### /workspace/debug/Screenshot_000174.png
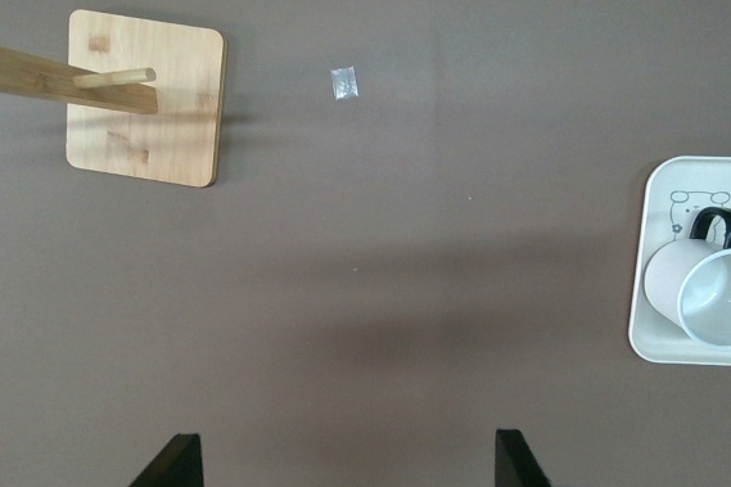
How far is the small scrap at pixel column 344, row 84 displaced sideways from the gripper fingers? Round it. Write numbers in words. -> Three centimetres to the left
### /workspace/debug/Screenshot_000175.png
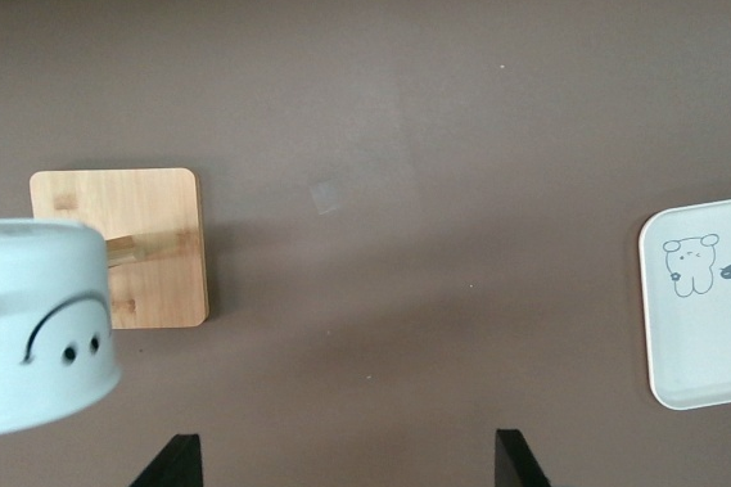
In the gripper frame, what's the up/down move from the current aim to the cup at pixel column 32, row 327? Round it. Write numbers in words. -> Two centimetres up
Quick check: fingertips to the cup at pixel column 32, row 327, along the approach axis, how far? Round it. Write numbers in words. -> Seven centimetres
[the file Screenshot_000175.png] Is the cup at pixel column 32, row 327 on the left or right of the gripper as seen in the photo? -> Left
